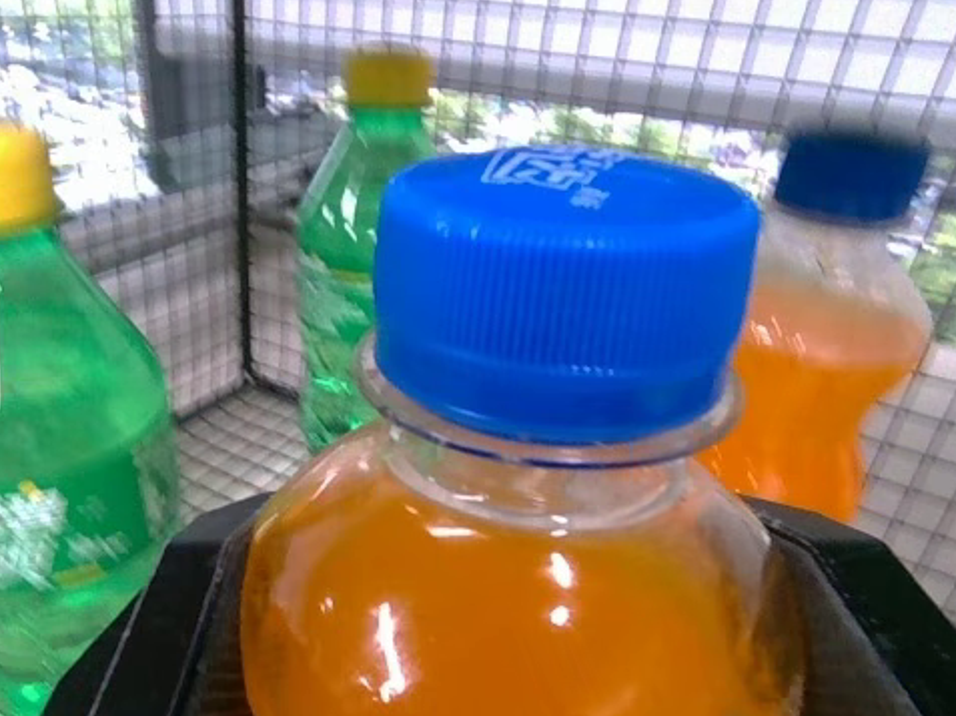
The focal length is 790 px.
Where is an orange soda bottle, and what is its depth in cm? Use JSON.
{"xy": [522, 642], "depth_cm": 6.7}
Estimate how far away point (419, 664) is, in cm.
6.7
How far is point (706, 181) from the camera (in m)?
0.06
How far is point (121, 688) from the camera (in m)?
0.06
